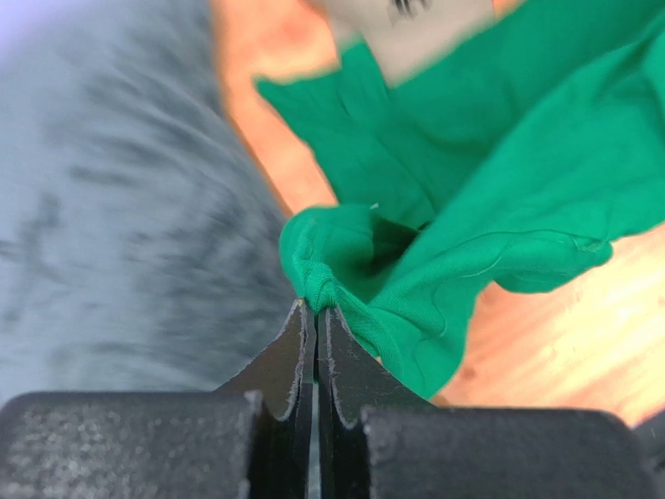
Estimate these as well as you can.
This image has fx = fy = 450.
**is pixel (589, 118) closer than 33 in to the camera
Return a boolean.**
true

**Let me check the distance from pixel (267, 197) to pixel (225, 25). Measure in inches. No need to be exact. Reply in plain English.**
In the real scene, pixel (267, 197) and pixel (225, 25) are separated by 10 in, point to point.

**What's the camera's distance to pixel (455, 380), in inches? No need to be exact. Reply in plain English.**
Pixel (455, 380) appears at a camera distance of 18 in.

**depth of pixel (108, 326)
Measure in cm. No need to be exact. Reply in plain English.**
The estimated depth of pixel (108, 326) from the camera is 37 cm.

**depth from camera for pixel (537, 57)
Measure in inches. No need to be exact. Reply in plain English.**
Relative to the camera, pixel (537, 57) sits at a depth of 18 in.

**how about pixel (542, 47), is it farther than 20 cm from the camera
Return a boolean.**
true

